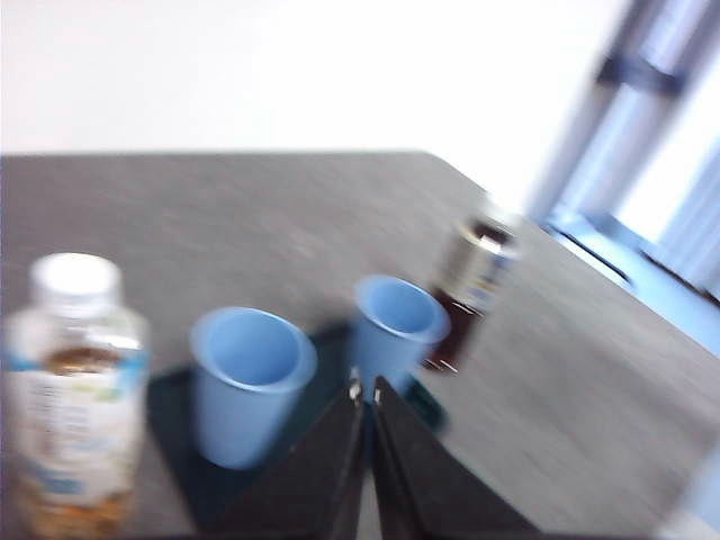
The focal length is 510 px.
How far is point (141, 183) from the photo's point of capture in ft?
2.337

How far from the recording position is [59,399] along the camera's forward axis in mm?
248

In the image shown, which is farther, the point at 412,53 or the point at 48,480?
the point at 412,53

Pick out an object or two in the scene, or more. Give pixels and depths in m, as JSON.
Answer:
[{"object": "pale bottle", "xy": [73, 395], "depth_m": 0.246}]

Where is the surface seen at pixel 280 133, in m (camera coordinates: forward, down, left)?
(0.935, -0.252, 0.161)

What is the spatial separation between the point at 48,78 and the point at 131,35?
0.376ft

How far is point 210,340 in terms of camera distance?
0.389 m

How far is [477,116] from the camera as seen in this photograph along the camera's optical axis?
129.3 cm

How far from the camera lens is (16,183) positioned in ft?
2.037

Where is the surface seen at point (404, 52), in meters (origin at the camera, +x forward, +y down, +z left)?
(1.007, -0.430, -0.070)

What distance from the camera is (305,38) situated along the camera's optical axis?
0.841 metres

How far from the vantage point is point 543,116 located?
4.889 ft

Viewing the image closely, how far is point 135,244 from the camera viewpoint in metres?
0.608

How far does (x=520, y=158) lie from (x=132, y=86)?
114.9cm

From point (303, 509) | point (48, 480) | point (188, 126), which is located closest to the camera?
point (303, 509)

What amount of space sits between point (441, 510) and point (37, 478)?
0.308 meters

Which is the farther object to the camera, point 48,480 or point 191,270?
point 191,270

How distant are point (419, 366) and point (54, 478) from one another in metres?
0.389
